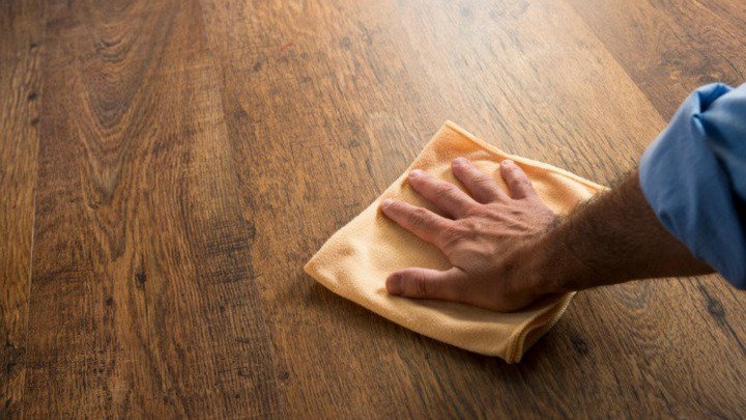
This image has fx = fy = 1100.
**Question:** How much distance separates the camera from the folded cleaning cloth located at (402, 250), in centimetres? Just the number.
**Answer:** 112.5

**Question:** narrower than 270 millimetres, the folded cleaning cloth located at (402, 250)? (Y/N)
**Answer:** Y

